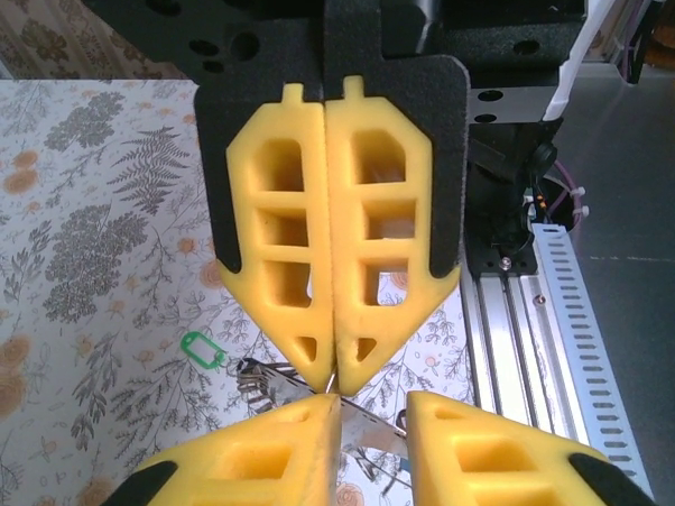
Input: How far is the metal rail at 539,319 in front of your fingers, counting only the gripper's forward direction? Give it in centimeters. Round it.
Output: 29
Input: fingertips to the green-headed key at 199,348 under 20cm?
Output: no
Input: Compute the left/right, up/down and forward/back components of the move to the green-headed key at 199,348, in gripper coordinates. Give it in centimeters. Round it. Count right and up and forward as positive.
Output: [-16, -19, 27]
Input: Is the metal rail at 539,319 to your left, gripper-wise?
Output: no
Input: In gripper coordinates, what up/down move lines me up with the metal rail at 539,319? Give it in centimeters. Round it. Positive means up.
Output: -18
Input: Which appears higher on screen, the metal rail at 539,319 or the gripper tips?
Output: the metal rail at 539,319
